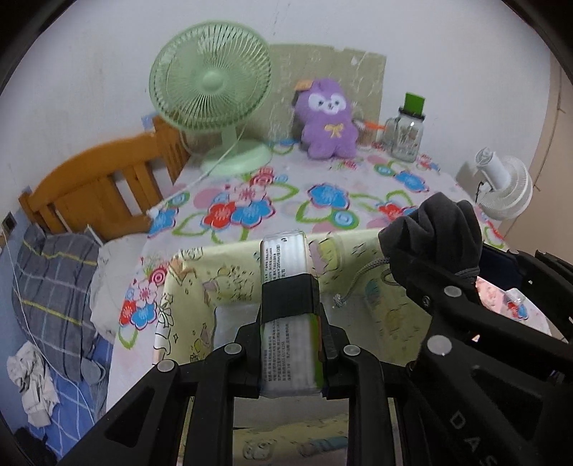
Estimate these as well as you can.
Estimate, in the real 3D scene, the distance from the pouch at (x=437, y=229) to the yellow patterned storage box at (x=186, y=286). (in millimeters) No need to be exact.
183 mm.
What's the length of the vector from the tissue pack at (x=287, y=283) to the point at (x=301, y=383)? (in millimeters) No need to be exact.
41 mm.
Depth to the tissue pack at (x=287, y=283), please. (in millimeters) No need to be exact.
91 mm.
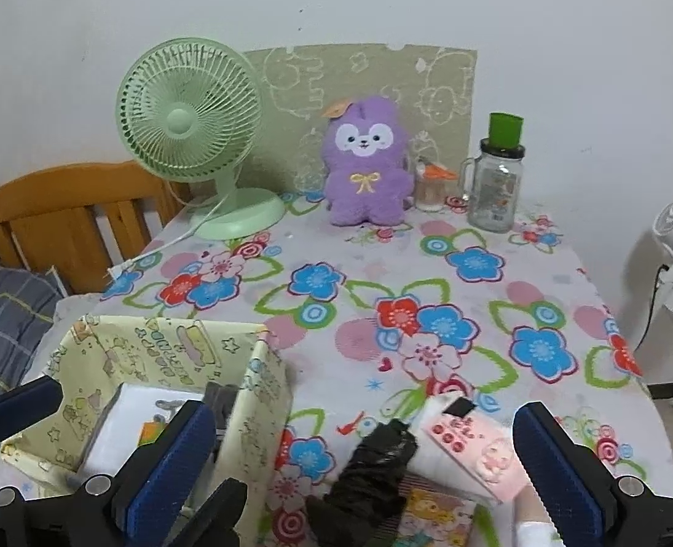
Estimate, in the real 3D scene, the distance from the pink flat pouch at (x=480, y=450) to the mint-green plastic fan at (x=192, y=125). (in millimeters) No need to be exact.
492 mm.
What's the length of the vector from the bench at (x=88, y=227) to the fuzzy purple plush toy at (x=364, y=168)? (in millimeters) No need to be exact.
716 mm.
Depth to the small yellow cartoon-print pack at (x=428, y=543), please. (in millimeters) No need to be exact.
199 mm.
